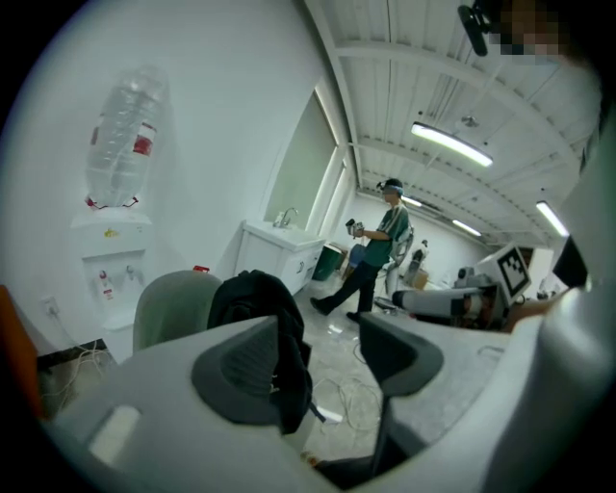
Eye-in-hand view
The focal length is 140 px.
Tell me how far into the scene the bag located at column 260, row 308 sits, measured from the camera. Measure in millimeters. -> Around 357 millimeters
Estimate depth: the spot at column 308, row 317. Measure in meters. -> Around 1.468 meters
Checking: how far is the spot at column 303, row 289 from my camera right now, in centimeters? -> Around 198.9 centimeters
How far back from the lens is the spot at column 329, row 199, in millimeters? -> Around 3369 millimeters
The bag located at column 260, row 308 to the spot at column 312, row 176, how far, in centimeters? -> Around 226.3 centimeters
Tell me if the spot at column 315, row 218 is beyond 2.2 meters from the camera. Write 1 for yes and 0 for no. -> 1
